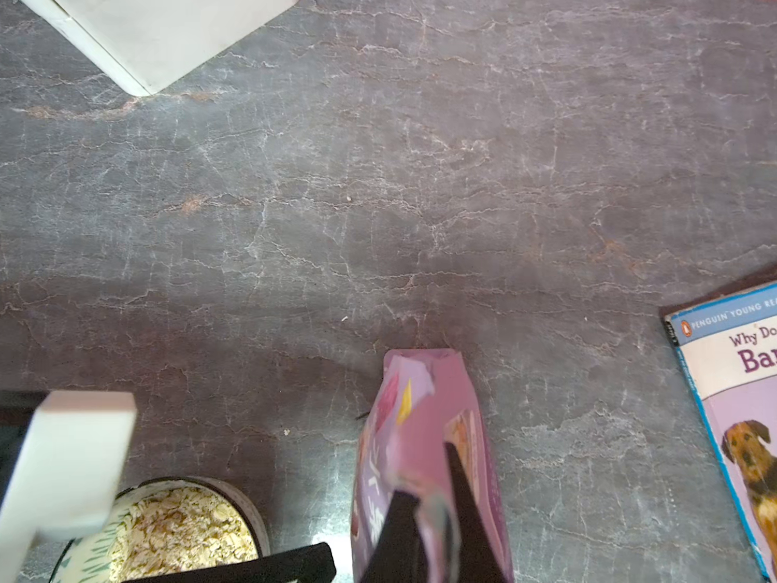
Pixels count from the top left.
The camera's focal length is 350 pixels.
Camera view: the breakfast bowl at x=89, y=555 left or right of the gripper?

Left

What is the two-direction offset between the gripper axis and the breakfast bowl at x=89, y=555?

Left by 19.3 cm; down by 13.9 cm

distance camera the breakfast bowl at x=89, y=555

19.9 cm

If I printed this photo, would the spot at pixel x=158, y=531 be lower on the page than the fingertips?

Yes

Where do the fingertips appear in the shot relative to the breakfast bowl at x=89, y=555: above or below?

Above

